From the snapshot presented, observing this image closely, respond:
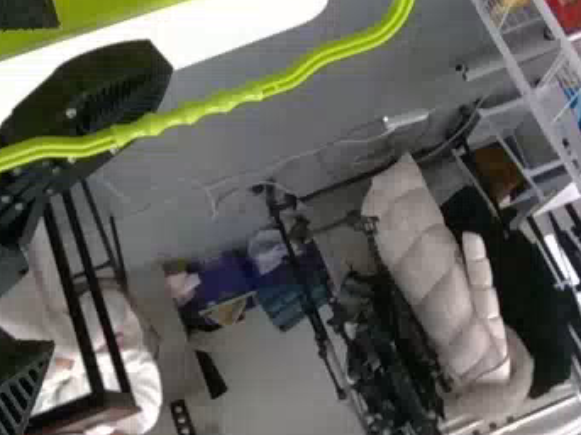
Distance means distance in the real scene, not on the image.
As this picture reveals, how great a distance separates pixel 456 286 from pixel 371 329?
457mm

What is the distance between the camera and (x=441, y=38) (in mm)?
2674

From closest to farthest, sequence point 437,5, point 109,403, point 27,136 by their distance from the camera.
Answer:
point 27,136 < point 109,403 < point 437,5

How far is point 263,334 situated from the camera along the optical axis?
15.707 feet

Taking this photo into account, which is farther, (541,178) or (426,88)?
(541,178)

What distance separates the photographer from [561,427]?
3.57 m

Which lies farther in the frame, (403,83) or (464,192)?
(464,192)

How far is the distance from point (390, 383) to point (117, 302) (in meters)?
1.38

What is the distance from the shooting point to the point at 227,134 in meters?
2.79

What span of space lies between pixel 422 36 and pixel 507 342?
1.55 m

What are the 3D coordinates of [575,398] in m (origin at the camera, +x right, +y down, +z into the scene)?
(1.466, 0.932, 3.474)

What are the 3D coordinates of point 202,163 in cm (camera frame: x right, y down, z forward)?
(-39.0, -24.3, 295.1)

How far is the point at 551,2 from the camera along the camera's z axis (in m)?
1.54

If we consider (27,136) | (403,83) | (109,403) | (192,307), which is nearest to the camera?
(27,136)

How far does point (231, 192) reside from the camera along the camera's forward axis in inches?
132.42

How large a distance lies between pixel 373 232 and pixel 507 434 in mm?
1325

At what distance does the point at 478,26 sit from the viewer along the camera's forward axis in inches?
106.62

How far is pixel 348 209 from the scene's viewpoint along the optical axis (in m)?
3.74

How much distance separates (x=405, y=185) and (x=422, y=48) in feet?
2.83

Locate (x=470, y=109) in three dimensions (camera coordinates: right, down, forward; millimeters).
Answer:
(960, -582, 3541)

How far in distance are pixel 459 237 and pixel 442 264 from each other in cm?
34.0

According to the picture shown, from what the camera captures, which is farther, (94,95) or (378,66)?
(378,66)

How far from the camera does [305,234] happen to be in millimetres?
3218
